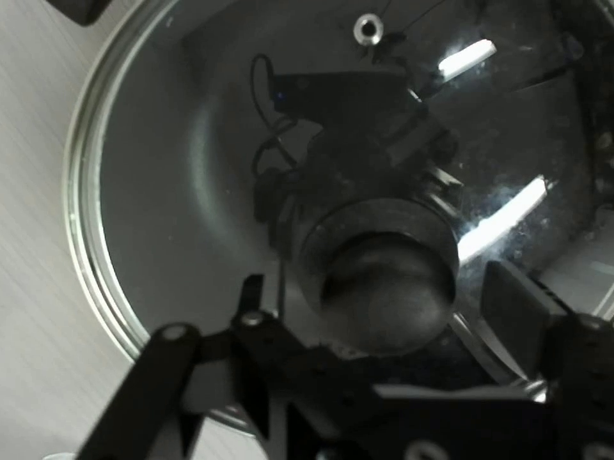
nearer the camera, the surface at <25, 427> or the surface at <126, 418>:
The surface at <126, 418>.
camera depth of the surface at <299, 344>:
4 inches.
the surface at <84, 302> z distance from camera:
14 inches.
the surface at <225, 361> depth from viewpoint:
4 inches.
